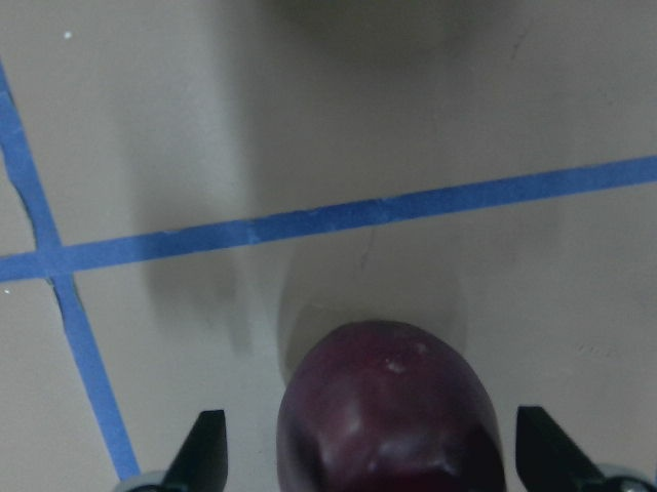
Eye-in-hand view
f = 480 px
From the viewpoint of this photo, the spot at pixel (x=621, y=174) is 17.6 centimetres away.
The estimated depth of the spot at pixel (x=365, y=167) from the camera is 16.7 centimetres.
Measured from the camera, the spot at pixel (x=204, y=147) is 16.0 centimetres away.
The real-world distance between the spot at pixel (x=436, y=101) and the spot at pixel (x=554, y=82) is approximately 4.1 centimetres.
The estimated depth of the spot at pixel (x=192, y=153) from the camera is 16.0 centimetres.
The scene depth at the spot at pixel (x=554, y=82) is 16.3 centimetres.
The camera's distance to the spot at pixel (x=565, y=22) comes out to 15.7 centimetres.
